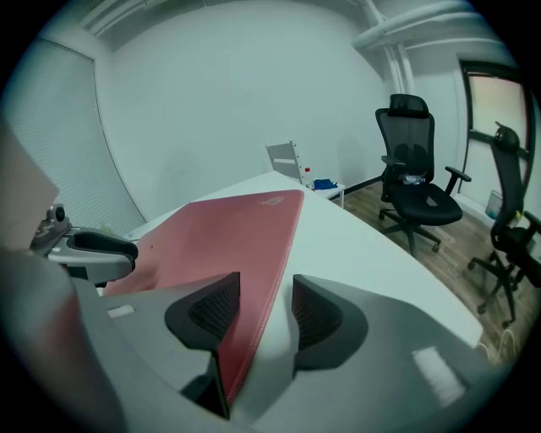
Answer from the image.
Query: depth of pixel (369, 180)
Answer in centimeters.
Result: 150.1 cm
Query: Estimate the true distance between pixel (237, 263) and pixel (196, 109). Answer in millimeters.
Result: 1229 mm
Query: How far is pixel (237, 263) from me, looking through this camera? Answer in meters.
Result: 0.147 m
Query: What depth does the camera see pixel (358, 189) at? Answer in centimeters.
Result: 152.1 cm
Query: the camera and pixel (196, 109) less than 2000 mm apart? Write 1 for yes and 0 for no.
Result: 1
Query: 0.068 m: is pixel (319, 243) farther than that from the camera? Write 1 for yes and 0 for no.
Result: 1
